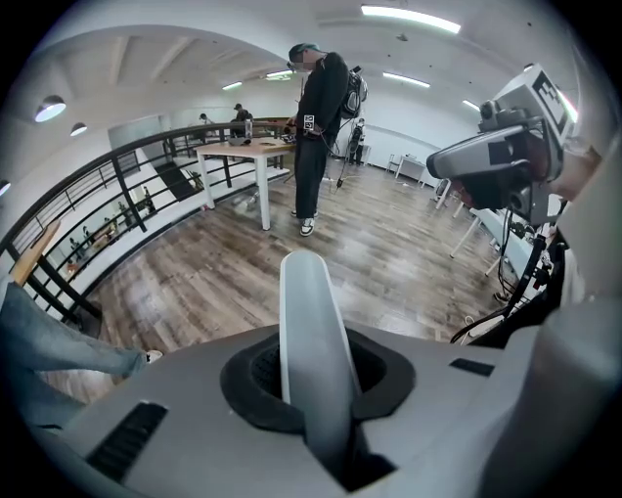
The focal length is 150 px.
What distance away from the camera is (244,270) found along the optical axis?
1.08 metres

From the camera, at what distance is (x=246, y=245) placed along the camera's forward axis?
4.203ft

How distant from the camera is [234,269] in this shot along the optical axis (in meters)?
1.07

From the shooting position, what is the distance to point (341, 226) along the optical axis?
1668 millimetres

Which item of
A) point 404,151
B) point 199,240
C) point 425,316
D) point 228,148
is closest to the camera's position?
point 425,316

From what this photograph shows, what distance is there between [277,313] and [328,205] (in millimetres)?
1596

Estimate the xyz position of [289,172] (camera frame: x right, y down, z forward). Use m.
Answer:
(-0.470, -1.697, 3.046)

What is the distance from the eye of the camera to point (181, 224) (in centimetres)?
138.6

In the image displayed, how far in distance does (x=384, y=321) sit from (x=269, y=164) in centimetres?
356.8

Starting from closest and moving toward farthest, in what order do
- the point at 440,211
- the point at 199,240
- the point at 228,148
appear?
the point at 228,148 → the point at 199,240 → the point at 440,211

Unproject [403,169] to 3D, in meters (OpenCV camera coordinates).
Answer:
(3.596, -3.101, 4.781)

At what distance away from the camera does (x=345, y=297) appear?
3.289 ft

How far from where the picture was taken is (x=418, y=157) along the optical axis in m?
4.20

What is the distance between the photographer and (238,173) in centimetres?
218.7

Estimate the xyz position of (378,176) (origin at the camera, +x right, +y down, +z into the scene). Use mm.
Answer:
(2063, -2210, 3985)

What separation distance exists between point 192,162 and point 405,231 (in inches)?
113.36

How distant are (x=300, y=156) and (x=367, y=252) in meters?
1.07

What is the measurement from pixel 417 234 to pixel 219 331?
7.767ft

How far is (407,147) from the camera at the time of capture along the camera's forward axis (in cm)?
419.3

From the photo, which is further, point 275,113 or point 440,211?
point 275,113

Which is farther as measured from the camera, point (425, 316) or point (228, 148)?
point (228, 148)

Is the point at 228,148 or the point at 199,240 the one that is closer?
the point at 228,148

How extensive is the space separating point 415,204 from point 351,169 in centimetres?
226.0
